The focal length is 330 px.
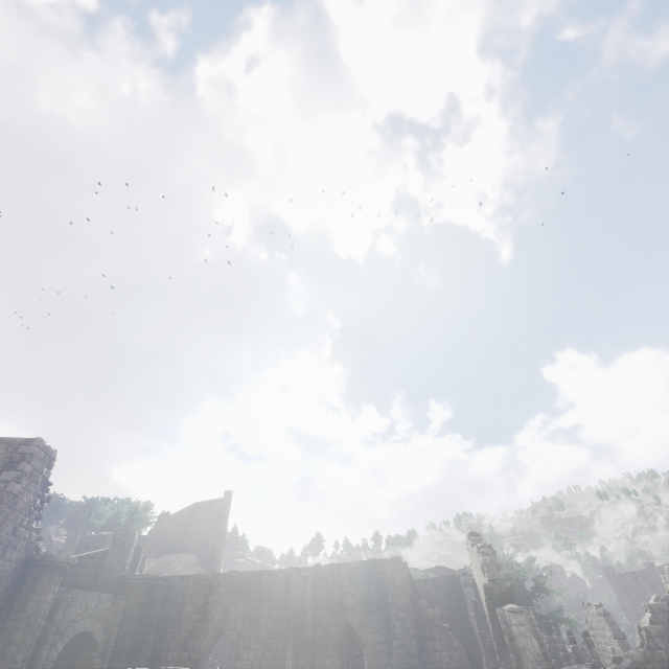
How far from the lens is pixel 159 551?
48.2 m

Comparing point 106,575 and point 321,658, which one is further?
point 106,575

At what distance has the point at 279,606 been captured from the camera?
19.5m

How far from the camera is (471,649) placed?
2312 centimetres

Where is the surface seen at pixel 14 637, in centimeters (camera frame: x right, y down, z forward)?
(-1345, 1271, 1405)

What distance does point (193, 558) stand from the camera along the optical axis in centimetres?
4500

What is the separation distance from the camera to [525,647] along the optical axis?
926cm

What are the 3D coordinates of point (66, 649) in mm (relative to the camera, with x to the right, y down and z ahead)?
(-14366, 16886, 17922)

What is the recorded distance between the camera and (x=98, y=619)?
18.2m

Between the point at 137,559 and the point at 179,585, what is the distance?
6.90m

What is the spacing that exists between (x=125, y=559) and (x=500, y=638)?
2224cm

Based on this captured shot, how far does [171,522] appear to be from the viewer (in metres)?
51.0

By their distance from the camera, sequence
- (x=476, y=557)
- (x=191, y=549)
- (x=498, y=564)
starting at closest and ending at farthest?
(x=498, y=564)
(x=476, y=557)
(x=191, y=549)

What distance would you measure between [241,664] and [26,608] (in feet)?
35.7

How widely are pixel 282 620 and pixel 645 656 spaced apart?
1757 cm

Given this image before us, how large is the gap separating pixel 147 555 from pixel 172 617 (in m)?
34.4

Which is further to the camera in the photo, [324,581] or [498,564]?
[324,581]

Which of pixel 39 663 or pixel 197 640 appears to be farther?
pixel 197 640

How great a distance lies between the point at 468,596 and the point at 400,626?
23.7 ft

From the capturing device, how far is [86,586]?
20.6 metres

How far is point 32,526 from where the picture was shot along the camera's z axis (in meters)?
15.9

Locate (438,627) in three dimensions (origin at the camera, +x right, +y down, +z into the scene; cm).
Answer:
(541, 1524, 1739)

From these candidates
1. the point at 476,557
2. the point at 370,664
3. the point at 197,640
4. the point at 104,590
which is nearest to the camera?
the point at 476,557
